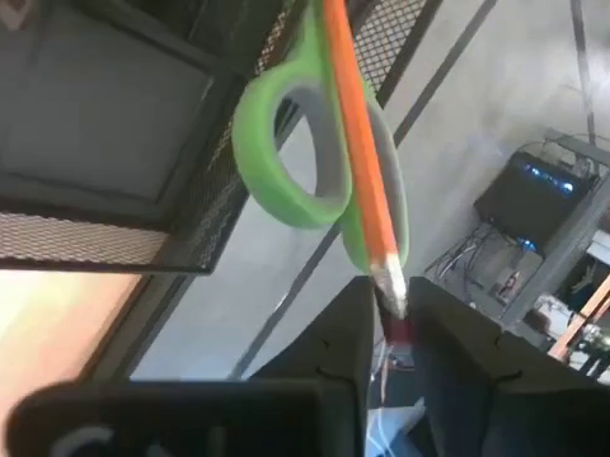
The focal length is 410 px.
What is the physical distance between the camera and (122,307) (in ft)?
0.89

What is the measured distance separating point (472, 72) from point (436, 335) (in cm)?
191.2

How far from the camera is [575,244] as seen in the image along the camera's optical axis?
2134 millimetres

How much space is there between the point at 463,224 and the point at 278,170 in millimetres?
2564

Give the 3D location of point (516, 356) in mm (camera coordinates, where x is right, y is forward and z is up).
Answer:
(33, 61, -20)

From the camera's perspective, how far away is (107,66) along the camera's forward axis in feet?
0.62

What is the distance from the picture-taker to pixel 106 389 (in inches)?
1.42

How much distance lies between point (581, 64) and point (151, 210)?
2.73m

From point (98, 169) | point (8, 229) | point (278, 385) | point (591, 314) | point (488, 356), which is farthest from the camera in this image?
point (591, 314)

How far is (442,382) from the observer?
7.5cm

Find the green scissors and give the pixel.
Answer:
[299,146]

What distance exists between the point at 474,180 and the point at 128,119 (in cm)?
229.7

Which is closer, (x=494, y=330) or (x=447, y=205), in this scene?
(x=494, y=330)

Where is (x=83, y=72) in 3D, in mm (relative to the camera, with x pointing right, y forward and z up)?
(-95, 187, 67)

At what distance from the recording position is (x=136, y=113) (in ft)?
0.69

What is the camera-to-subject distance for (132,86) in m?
0.20

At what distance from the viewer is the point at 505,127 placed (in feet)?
6.98

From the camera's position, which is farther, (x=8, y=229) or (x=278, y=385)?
(x=8, y=229)

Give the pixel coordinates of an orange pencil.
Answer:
(355, 141)
